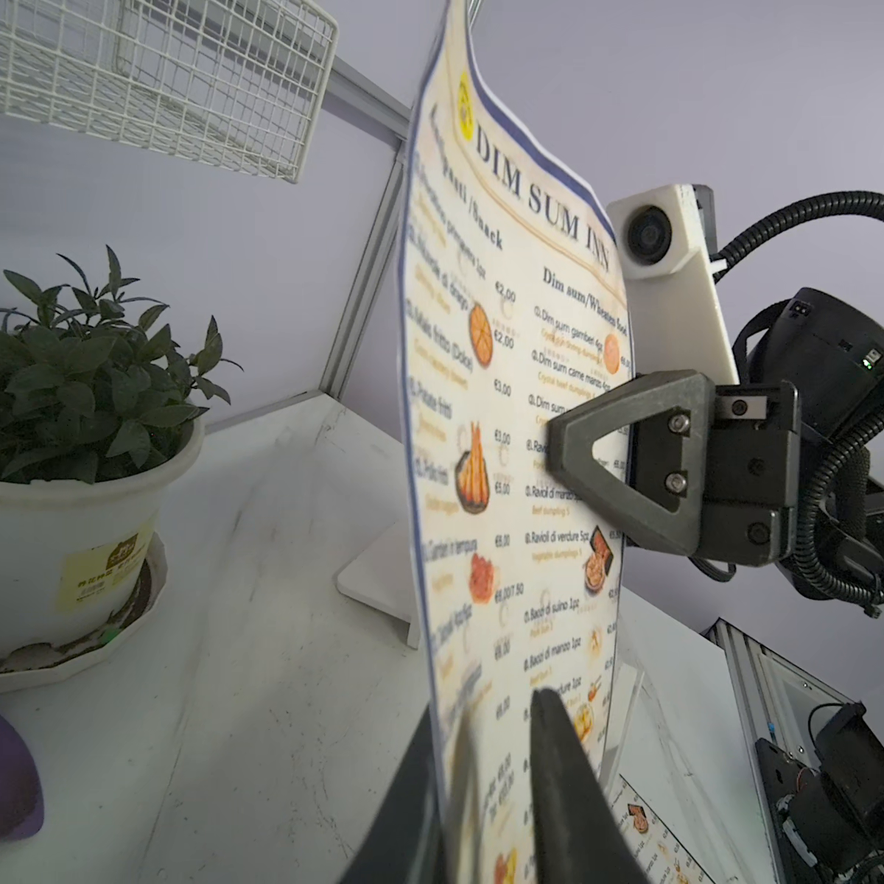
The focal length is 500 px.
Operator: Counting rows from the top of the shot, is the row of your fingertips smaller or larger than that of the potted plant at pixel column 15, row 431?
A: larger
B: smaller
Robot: A
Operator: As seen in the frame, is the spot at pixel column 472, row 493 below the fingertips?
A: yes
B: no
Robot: B
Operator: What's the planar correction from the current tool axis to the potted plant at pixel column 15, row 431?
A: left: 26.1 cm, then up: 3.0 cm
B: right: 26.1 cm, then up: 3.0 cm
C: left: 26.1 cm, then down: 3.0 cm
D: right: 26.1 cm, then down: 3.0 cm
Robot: C
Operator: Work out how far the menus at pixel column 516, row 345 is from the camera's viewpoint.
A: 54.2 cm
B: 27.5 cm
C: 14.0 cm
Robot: C
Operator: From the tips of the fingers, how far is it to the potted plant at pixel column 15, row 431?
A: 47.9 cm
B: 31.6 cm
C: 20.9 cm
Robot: B
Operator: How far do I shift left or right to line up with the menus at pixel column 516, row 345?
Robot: right: 0.4 cm
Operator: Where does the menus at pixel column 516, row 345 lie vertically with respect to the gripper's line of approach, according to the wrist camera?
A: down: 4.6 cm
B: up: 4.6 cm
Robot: B
